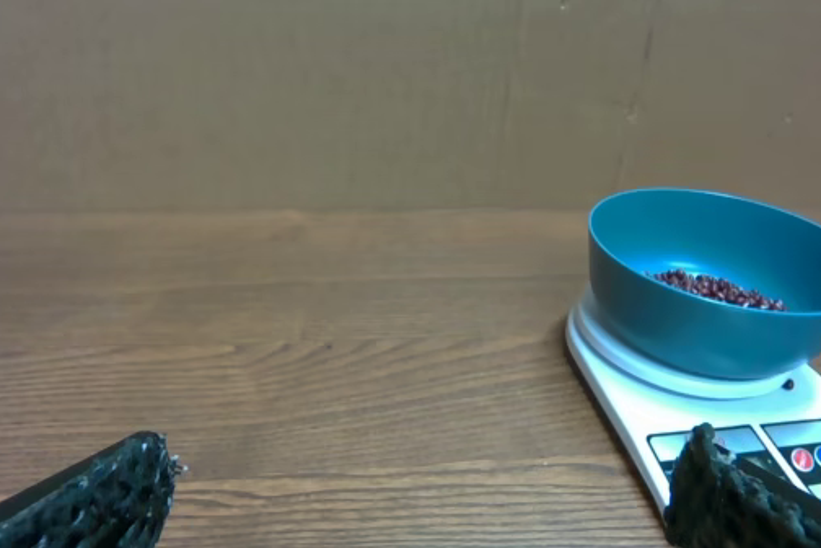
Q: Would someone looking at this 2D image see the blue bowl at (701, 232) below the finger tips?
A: No.
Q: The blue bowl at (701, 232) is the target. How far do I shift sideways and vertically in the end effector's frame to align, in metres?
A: Right: 0.209 metres; down: 0.078 metres.
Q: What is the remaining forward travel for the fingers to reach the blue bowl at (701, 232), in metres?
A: 0.310 metres.
